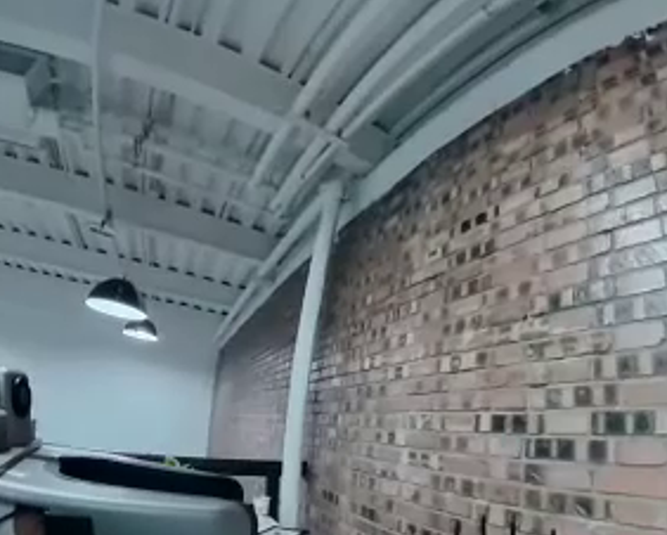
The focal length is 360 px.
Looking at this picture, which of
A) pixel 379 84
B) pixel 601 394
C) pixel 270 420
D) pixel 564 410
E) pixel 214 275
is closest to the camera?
pixel 601 394

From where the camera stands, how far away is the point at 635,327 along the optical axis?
0.529 metres

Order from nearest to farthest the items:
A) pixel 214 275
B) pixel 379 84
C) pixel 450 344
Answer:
1. pixel 450 344
2. pixel 379 84
3. pixel 214 275

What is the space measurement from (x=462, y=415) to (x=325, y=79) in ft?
4.895

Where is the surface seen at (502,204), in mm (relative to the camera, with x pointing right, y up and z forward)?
(497, 217, 1055)

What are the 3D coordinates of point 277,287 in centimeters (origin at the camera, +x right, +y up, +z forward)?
(-50.5, -17.4, 352.9)

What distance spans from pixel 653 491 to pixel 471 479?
1.625ft

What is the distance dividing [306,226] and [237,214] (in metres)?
1.263

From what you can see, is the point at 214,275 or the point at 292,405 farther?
the point at 214,275

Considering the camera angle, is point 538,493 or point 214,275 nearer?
point 538,493

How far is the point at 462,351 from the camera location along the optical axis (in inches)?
38.88

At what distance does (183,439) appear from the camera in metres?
4.784

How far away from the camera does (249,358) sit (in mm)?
3877

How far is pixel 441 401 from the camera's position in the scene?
3.277ft

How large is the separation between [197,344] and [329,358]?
155.40 inches

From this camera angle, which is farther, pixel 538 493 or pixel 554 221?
pixel 554 221

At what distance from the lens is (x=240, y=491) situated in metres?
0.184

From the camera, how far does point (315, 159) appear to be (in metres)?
2.160

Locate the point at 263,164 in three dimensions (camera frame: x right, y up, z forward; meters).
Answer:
(-0.413, 0.590, 2.282)

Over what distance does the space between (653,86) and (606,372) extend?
2.571ft

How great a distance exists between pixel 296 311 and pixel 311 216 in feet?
2.208

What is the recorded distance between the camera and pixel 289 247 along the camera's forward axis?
3.048m

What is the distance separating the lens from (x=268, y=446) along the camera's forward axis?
2573 millimetres
